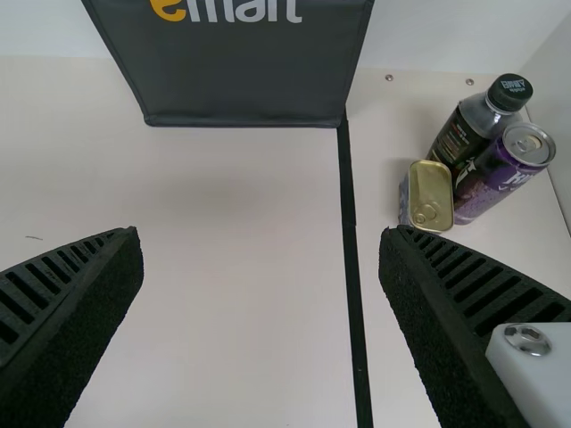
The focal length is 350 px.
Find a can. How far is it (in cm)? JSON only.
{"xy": [495, 177], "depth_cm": 37.7}
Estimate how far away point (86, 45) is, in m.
0.559
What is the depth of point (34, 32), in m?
0.538
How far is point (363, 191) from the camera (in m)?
0.496
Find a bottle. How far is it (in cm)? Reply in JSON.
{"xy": [466, 134], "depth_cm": 41.3}
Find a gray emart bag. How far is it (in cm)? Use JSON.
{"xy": [246, 76], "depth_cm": 43.6}
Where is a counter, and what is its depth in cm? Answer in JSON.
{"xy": [241, 267], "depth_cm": 44.2}
